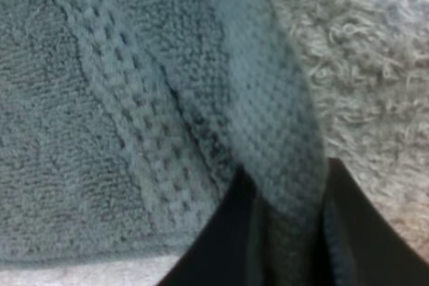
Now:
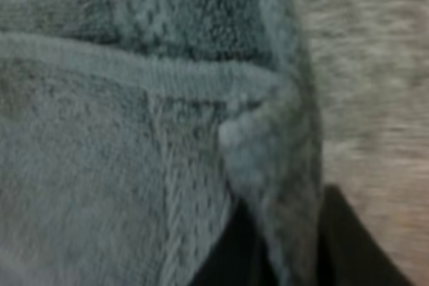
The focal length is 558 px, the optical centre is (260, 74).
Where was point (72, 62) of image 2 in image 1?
out of view
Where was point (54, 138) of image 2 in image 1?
out of view
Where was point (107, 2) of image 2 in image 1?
out of view
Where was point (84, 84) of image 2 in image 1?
out of view
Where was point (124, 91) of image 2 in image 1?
out of view
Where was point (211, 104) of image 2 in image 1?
out of view
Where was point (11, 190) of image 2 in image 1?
out of view
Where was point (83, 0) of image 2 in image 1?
out of view
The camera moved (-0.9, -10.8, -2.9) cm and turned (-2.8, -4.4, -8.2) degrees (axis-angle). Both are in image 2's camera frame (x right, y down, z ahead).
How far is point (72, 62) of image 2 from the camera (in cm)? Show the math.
Same point in image 1: out of view, so can't triangulate
Depth by eye ≈ 15.9 cm
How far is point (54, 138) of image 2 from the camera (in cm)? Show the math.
Same point in image 1: out of view, so can't triangulate
Depth by eye ≈ 16.9 cm
